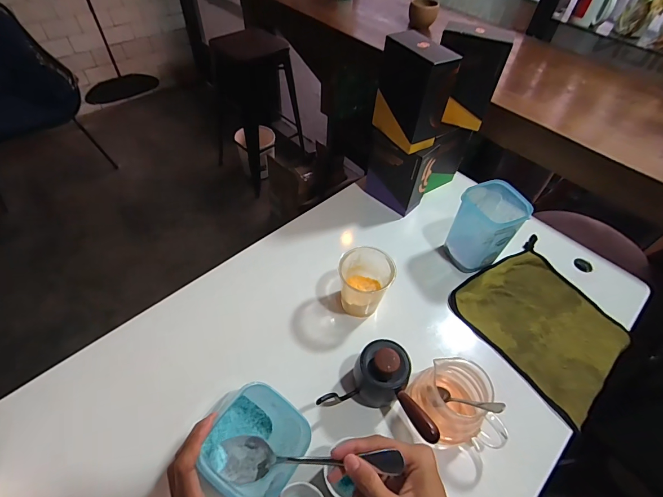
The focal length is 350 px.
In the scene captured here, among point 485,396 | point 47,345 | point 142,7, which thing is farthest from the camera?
point 142,7

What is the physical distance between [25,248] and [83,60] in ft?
3.837

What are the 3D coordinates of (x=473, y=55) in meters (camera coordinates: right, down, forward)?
(0.243, -0.331, 0.599)

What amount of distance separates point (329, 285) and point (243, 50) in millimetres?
1752

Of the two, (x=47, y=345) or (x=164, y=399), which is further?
(x=47, y=345)

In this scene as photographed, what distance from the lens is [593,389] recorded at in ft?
1.742

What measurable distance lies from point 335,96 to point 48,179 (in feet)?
5.110

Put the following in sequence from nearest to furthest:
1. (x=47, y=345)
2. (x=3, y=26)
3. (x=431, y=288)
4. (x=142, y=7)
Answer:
(x=431, y=288) → (x=47, y=345) → (x=3, y=26) → (x=142, y=7)

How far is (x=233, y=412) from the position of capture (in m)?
0.470

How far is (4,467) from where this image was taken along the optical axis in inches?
17.37

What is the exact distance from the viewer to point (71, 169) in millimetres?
1877

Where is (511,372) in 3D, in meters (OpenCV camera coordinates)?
(0.282, 0.195, 0.549)

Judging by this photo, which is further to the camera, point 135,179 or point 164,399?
point 135,179

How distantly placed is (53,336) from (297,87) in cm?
178.4

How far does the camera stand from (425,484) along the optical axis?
295 millimetres

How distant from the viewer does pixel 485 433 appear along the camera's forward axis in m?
0.466

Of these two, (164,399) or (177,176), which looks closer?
(164,399)

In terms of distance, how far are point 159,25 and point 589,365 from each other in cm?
278.6

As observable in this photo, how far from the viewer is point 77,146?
74.98 inches

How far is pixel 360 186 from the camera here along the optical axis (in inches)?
30.99

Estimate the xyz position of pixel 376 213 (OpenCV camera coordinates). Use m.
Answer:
(0.098, -0.076, 0.755)

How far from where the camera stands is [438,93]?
55.5cm

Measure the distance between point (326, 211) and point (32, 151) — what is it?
1.963 m
